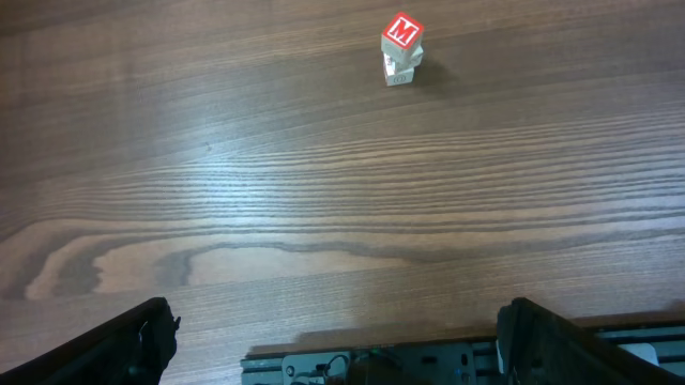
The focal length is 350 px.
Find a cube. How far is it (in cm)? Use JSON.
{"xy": [402, 33], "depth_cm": 33.1}
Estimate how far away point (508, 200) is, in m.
0.39
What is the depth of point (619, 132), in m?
0.39
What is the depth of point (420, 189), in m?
0.40
